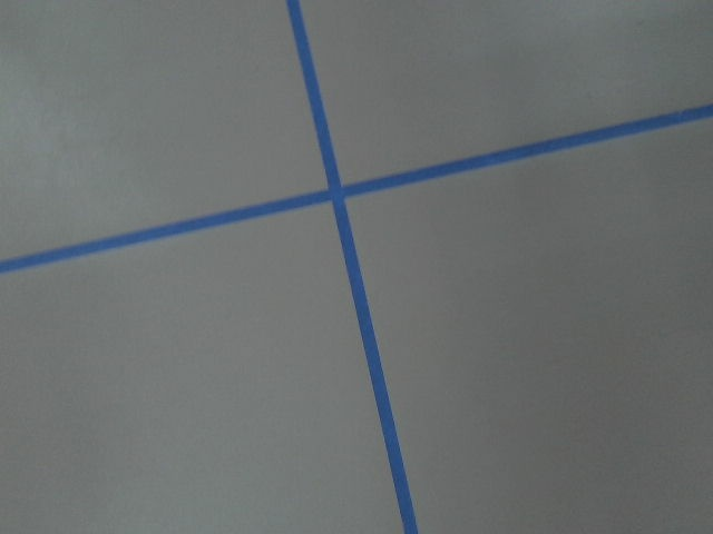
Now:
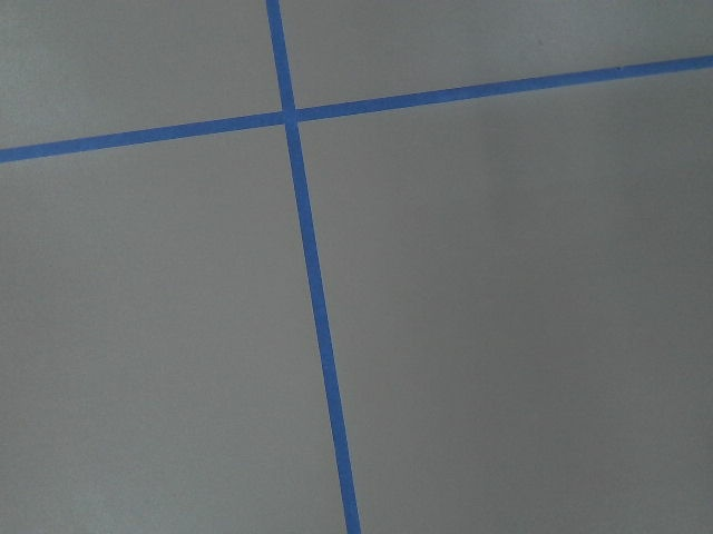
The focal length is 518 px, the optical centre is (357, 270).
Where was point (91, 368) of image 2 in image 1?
[160, 453]
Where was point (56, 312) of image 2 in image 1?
[124, 399]
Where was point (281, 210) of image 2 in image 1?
[333, 287]
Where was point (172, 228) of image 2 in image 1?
[229, 312]
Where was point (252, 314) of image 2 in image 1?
[311, 393]
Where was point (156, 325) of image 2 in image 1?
[219, 408]
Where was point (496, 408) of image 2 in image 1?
[568, 480]
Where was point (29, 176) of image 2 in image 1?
[93, 270]
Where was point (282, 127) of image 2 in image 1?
[329, 203]
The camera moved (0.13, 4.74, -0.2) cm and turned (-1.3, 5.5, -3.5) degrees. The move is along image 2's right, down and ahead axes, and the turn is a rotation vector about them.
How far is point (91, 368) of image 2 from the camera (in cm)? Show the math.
Same point in image 1: (160, 453)
Lens distortion: small
With the camera's turn undone = (160, 453) rotated by (1.3, -5.5, 3.5) degrees = (91, 433)
Shift in y = 433 − 368 = 65 px
Pixels from centre = 433 − 270 = 163 px
Depth = (focal length × move down − pixels from centre × move ahead) ÷ shift = (518 × 4.74 − 163 × (-0.2)) ÷ 65 = (2455.32 − (-32.6)) ÷ 65 = 2487.92 ÷ 65 = 38.3 cm
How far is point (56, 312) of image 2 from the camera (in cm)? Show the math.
Same point in image 1: (124, 399)
Lens distortion: small
With the camera's turn undone = (124, 399) rotated by (1.3, -5.5, 3.5) degrees = (55, 376)
Shift in y = 376 − 312 = 64 px
Pixels from centre = 376 − 270 = 106 px
Depth = (focal length × move down − pixels from centre × move ahead) ÷ shift = (518 × 4.74 − 106 × (-0.2)) ÷ 64 = (2455.32 − (-21.2)) ÷ 64 = 2476.52 ÷ 64 = 38.7 cm
